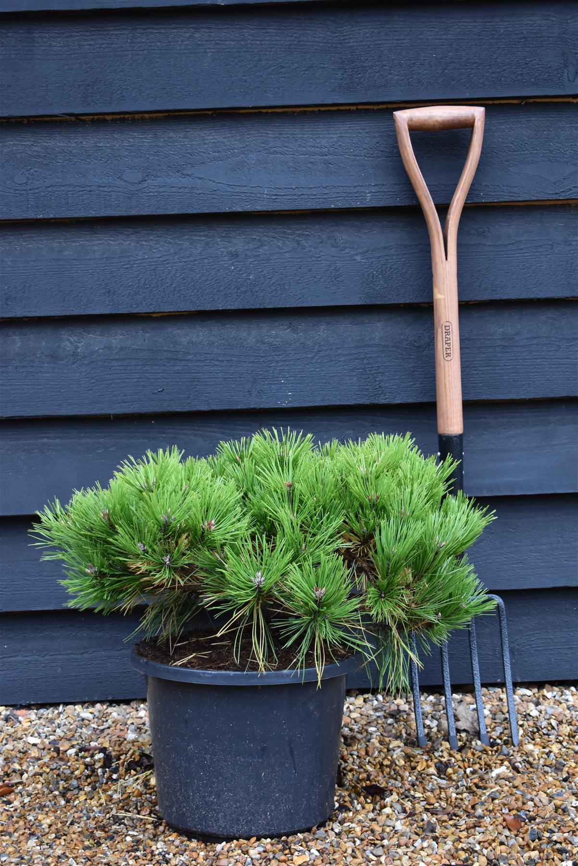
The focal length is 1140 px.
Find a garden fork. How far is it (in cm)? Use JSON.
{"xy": [450, 365], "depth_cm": 183.8}
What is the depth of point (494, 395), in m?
1.967
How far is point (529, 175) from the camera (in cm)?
193.5
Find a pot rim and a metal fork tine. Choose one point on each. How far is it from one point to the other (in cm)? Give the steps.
Pot rim: at (241, 674), depth ~ 150.0 cm
Metal fork tine: at (507, 668), depth ~ 188.1 cm
Gap in the image plane ~ 42.8 cm
Depth gap = 188.1 - 150.0 = 38.1 cm
Distance = sqrt(gap in the image plane**2 + depth gap**2) = sqrt(42.8**2 + 38.1**2) = 57.3 cm
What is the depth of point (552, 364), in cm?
196.8
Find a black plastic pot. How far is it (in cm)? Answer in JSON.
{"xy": [244, 746], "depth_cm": 153.5}
